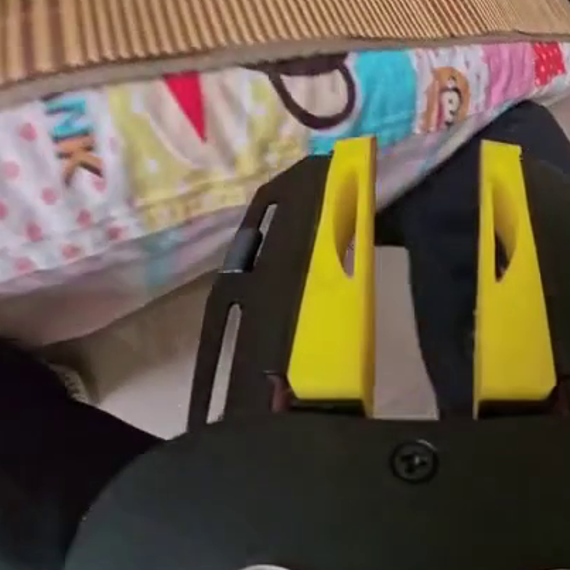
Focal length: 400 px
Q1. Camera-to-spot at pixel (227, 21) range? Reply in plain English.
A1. The distance from the camera to the spot at pixel (227, 21) is 21.4 cm.

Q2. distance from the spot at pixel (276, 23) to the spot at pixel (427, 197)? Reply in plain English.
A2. The direct distance between the spot at pixel (276, 23) and the spot at pixel (427, 197) works out to 22.8 cm.

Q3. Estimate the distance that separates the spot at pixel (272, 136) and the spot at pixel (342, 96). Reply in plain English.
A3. The spot at pixel (272, 136) and the spot at pixel (342, 96) sit about 5.6 cm from each other.

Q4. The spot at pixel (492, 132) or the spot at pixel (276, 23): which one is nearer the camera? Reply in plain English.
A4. Of the spot at pixel (492, 132) and the spot at pixel (276, 23), the lower depth value goes to the spot at pixel (276, 23).

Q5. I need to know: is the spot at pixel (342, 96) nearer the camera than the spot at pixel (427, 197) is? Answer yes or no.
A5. Yes.

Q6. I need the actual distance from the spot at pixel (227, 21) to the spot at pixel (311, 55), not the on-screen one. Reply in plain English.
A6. As the crow flies, the spot at pixel (227, 21) to the spot at pixel (311, 55) is 5.9 cm.

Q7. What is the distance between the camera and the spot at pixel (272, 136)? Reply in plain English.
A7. In camera coordinates, the spot at pixel (272, 136) has a depth of 22.5 cm.

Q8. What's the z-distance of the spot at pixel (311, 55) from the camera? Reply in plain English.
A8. Along the camera's viewing axis, the spot at pixel (311, 55) is 22.4 cm out.

